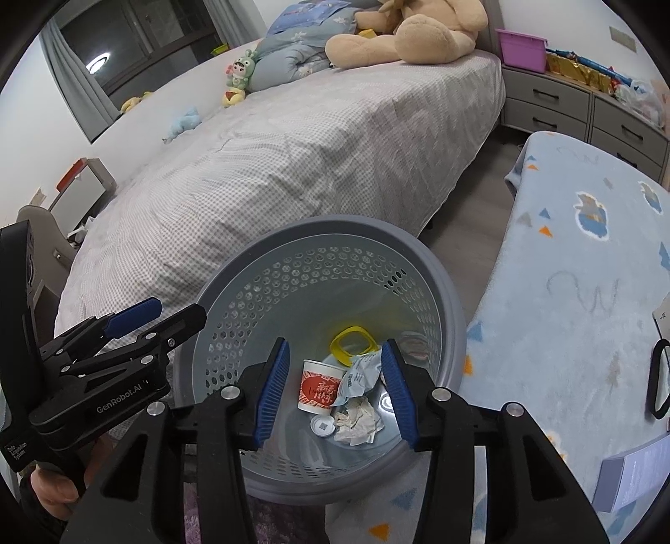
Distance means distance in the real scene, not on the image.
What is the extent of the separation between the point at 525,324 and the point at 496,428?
135 mm

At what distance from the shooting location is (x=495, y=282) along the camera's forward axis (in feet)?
0.620

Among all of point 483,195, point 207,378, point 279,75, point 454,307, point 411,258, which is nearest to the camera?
point 454,307

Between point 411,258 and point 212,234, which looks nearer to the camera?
point 411,258

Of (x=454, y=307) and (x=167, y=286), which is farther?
(x=167, y=286)

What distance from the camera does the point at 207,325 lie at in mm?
255

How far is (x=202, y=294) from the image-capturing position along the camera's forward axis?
0.252m

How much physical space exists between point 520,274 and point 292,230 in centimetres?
23.1

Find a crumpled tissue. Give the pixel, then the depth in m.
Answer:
(358, 421), 0.332 m

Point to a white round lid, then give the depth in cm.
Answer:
(321,426), 36.3 cm

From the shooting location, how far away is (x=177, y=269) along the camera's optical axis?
28.5 centimetres

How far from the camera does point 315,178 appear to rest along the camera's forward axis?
370mm

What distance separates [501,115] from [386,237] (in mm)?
1248

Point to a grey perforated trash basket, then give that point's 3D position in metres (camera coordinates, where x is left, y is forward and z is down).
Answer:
[443,285], at (-0.077, 0.173, 0.004)

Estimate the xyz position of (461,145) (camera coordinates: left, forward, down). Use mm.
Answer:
(-380, 635, -407)

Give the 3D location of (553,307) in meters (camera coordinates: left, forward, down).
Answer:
(-0.180, 0.155, 0.022)

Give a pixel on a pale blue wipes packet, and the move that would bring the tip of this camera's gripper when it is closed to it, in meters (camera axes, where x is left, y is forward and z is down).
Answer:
(358,378), offset (-0.032, 0.226, 0.107)

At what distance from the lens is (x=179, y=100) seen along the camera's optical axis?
1.105 meters

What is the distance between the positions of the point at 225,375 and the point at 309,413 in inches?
6.72

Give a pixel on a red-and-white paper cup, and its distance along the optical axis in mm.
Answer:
[320,386], 362 mm

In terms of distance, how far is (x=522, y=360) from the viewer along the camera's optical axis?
5.71 inches

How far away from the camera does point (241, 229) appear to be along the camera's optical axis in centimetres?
32.3

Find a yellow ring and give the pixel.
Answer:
(350, 345)
